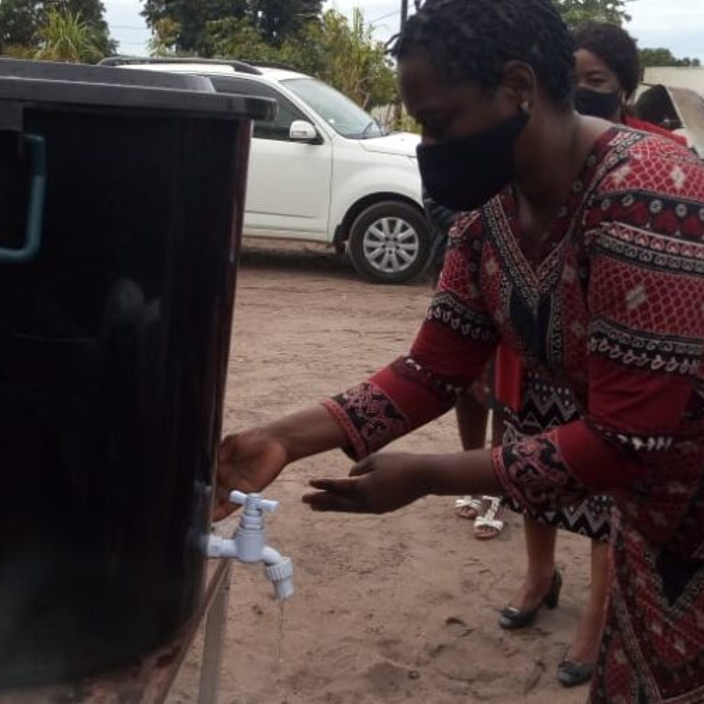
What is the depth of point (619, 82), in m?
2.84
